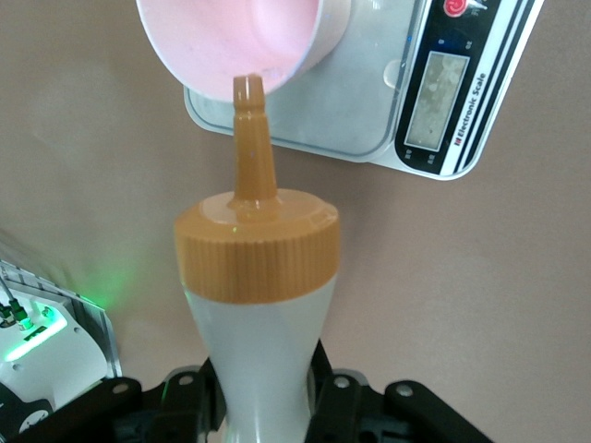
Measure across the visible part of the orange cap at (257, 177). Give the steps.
True size: about 6.0 cm
Edge pixels: (257, 76), (257, 302)
Apparent size = 302 - 76 = 226 px
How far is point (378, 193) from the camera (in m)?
0.268
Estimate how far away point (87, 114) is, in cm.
33.7
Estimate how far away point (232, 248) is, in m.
0.085
